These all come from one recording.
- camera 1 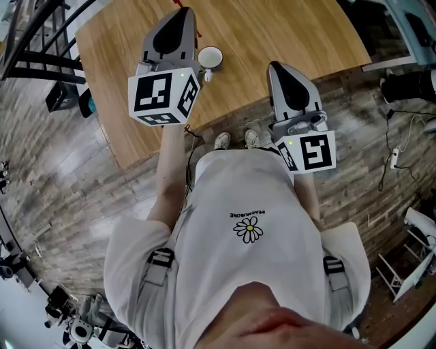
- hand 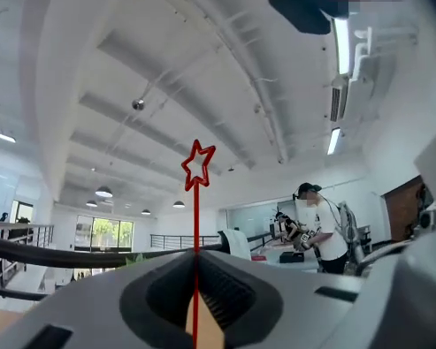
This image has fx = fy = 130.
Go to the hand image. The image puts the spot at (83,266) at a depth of 0.36 metres.
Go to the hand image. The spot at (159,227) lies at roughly 6.79 metres from the camera.
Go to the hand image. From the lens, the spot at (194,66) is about 1.91 metres away.
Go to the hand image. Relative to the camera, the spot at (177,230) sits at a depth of 6.28 metres.
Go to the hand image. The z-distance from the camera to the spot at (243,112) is 2.97 metres.
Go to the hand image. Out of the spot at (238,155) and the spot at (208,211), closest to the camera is the spot at (238,155).
